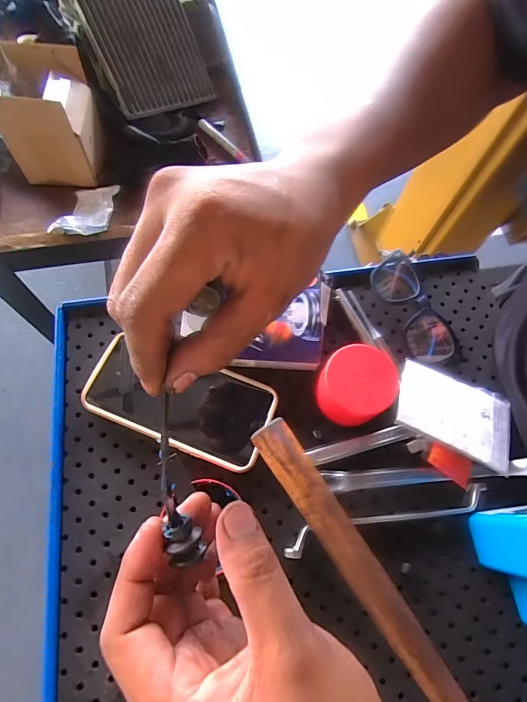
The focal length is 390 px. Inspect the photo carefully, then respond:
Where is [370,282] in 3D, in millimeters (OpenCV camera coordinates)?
(118, -76, 428)

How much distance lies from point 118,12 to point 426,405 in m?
0.742

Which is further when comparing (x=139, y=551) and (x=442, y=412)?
(x=442, y=412)

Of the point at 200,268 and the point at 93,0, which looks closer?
the point at 200,268

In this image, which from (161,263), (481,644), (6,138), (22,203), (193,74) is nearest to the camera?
(161,263)

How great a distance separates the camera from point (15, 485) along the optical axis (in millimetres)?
1440

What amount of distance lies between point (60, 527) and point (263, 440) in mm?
180

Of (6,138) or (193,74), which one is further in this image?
(193,74)

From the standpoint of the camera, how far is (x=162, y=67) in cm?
66.1

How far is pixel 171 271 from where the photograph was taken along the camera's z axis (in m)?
0.144

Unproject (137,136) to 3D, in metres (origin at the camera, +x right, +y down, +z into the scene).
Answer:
(-0.204, -0.350, 0.632)

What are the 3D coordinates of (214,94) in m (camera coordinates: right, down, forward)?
(-0.091, -0.482, 0.723)

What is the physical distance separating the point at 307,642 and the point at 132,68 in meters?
0.784

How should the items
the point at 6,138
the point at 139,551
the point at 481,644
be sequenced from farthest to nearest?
the point at 6,138 → the point at 481,644 → the point at 139,551

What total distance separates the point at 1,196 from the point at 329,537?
0.692 meters

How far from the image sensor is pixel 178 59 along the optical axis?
2.221 feet

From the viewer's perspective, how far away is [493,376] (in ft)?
1.304

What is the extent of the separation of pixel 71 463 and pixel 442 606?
1.094 feet

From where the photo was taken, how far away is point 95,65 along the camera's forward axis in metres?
0.627

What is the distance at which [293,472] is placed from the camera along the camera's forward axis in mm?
320

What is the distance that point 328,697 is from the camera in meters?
0.152

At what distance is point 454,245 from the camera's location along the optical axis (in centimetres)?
123.7

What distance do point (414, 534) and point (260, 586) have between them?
0.226 m
